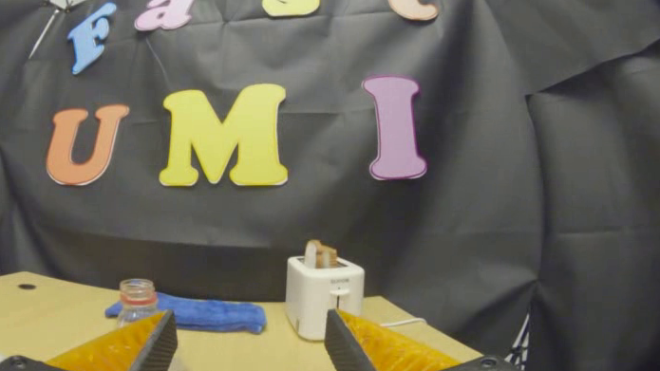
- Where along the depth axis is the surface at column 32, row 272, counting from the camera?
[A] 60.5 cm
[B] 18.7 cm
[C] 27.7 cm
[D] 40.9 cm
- [A]
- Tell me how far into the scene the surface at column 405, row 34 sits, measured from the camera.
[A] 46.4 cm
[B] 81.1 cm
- [B]
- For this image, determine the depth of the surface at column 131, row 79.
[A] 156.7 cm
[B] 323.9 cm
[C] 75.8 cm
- [C]
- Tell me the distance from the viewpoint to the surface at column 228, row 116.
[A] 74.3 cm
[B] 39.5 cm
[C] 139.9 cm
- [A]
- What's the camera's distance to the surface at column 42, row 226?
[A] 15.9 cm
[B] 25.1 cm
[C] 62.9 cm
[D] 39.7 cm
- [C]
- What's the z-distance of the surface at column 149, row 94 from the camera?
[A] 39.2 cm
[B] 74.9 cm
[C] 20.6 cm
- [B]
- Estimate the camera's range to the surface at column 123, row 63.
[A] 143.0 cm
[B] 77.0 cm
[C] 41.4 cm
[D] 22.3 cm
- [B]
